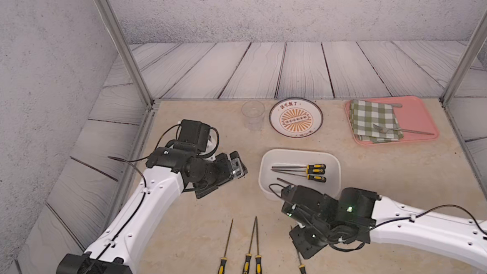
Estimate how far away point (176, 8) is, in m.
0.984
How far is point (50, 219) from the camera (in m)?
0.740
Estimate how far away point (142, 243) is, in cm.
46.8
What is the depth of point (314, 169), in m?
1.016
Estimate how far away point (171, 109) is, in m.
1.227
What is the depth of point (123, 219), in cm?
46.7
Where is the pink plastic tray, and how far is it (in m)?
(415, 121), 1.161 m
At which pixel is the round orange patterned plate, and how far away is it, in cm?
(295, 116), 117.9 cm
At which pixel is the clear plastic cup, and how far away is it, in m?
(253, 112), 1.149 m
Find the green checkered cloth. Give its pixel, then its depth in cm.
(363, 115), 116.7 cm
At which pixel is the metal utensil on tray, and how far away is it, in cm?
(380, 129), 112.5 cm
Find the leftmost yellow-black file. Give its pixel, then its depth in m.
(221, 272), 0.820 m
